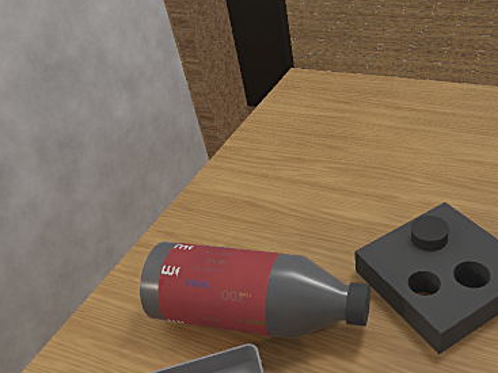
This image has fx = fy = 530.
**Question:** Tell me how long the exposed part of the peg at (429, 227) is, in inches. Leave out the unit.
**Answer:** 0.5

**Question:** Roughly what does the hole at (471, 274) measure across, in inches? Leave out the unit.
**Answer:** 1.1

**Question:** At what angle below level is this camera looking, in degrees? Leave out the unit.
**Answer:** 37

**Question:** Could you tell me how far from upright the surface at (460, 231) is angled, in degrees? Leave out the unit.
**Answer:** 90

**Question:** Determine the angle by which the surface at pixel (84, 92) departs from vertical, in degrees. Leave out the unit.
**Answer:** 0

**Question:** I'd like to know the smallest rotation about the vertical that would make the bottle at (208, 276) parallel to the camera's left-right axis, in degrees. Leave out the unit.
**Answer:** 18

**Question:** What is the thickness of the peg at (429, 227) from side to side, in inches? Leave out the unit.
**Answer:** 1.2

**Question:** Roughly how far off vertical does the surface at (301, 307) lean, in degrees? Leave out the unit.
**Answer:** 32

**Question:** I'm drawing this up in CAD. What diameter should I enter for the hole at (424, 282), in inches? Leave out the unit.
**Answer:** 0.9

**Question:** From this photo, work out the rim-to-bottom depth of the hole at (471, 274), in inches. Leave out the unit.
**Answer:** 0.9

